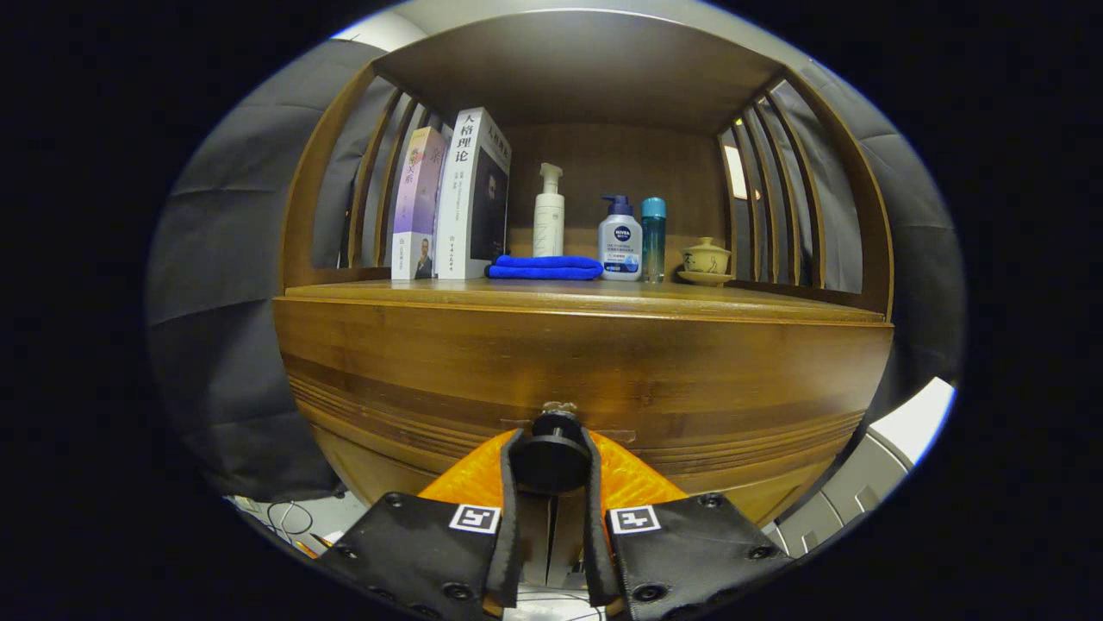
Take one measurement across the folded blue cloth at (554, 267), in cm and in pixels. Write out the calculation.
Physical size: about 13.5 cm
Edge pixels: (489, 267), (602, 267)
Size in pixels = 602 - 489 = 113 px
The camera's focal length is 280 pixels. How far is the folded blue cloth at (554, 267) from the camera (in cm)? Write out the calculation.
Distance = focal length * physical size / size in pixels = 280 * 13.5 / 113 = 33.5 cm
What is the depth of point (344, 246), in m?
0.61
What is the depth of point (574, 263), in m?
0.33
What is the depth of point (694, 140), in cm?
40.5
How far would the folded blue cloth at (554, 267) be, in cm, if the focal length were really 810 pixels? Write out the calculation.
Distance = focal length * physical size / size in pixels = 810 * 13.5 / 113 = 96.8 cm
